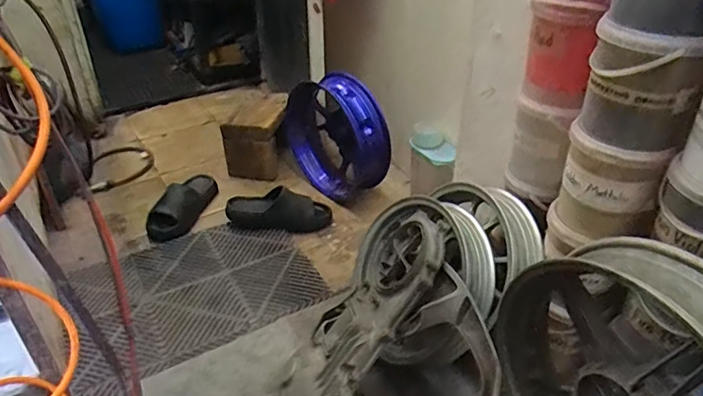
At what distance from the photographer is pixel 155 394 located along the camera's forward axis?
3.421 ft

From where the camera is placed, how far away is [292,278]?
1319 millimetres

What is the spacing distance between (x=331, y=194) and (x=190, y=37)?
52.70 inches

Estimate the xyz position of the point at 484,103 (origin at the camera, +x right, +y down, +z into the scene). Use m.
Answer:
(0.293, -0.208, 1.193)

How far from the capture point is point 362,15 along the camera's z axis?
159.9cm

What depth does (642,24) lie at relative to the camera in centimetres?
75.5

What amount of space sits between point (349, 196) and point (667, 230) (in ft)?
3.052

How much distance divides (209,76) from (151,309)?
135.2 centimetres

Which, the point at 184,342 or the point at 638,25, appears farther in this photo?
the point at 184,342

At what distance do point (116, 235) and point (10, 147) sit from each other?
2.361ft

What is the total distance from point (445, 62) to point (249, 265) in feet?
2.369

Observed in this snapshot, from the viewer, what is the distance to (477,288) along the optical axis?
3.159ft

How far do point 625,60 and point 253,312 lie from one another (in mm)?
900

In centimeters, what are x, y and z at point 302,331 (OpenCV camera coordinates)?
(-10.4, 28.5, 114.7)

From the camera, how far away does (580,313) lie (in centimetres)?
81.9

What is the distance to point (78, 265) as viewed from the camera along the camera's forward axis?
4.571 ft

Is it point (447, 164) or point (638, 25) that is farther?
point (447, 164)

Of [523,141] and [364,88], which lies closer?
[523,141]

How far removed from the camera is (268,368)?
1091 millimetres

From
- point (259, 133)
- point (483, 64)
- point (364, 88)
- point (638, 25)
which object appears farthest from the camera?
point (259, 133)

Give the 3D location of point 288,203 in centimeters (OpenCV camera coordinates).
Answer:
(-17.7, 1.4, 150.5)

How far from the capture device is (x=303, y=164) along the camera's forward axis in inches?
64.53

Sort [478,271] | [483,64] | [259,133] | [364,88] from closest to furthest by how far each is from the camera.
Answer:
[478,271], [483,64], [364,88], [259,133]
